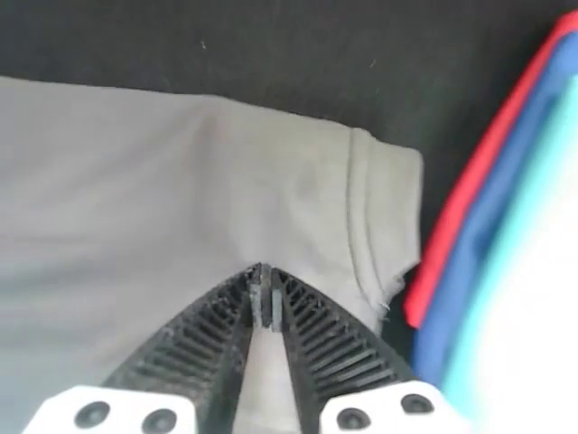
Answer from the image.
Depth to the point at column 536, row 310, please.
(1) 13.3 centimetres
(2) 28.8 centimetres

1

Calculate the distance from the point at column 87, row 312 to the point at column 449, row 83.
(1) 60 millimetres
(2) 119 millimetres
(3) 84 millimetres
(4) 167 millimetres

4

